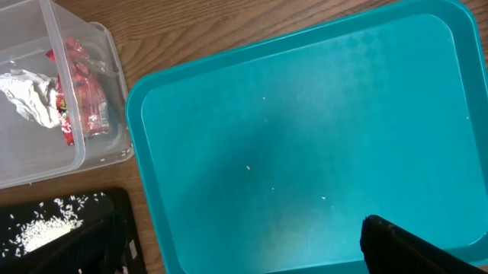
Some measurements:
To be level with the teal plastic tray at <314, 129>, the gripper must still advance 20 centimeters.
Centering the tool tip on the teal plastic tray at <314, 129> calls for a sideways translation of 8 centimeters right.
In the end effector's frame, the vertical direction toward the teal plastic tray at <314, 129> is down.
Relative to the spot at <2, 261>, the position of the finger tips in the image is higher.
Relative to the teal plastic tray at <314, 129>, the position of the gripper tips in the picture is lower.
